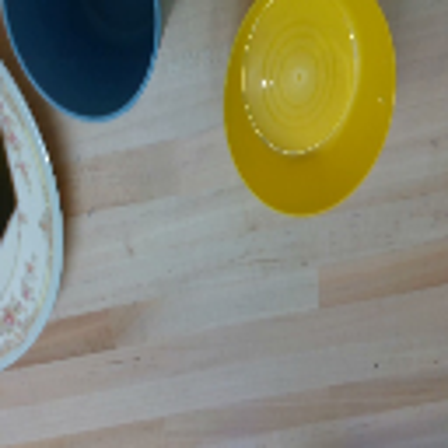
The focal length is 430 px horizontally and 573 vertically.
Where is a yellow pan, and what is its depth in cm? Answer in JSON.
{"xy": [309, 103], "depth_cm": 33.9}
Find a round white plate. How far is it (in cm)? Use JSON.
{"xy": [33, 246], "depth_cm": 37.3}
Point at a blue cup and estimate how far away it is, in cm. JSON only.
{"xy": [92, 61], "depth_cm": 30.5}
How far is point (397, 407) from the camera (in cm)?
42.9
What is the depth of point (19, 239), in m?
0.38
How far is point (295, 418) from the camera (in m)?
0.43
